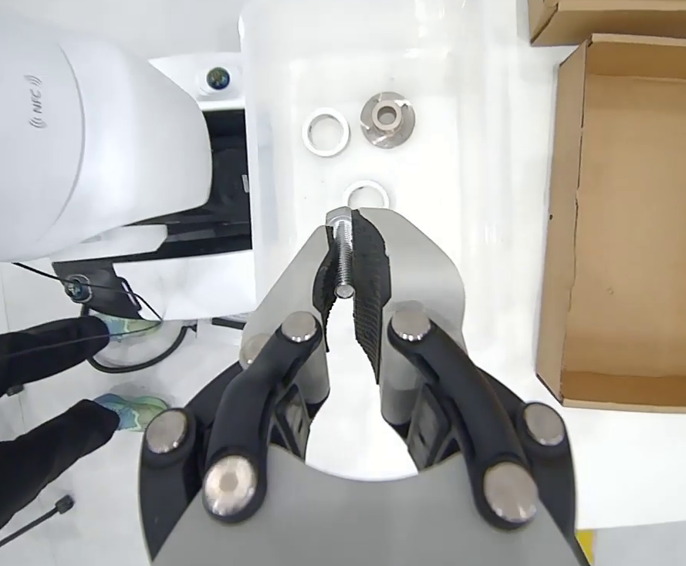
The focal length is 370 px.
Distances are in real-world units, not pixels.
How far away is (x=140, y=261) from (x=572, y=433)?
86.5cm

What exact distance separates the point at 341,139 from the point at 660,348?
1.299 ft

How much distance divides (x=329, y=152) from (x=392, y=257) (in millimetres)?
297

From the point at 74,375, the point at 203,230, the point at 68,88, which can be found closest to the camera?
the point at 68,88

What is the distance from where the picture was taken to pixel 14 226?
291mm

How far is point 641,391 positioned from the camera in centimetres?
32.3

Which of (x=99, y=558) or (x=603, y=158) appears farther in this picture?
(x=99, y=558)

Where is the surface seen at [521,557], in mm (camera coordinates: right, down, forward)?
(25, 39, 53)

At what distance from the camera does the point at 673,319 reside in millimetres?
345

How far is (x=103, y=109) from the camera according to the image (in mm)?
308

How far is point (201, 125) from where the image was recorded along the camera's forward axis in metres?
0.444

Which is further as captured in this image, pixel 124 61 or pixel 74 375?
pixel 74 375

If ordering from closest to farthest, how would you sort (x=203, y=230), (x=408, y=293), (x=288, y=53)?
(x=408, y=293)
(x=288, y=53)
(x=203, y=230)

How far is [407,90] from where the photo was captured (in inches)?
13.91

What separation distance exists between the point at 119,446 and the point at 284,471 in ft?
5.119

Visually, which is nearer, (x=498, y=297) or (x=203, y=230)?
(x=498, y=297)

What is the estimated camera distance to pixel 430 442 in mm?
83

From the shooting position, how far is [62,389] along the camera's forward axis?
136.2cm

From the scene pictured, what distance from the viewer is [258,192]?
0.992 feet

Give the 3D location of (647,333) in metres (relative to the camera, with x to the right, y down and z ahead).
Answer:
(0.309, 0.055, 0.353)

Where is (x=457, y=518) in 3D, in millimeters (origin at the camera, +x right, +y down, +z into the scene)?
(17, 35, 58)

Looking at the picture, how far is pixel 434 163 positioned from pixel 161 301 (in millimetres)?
736
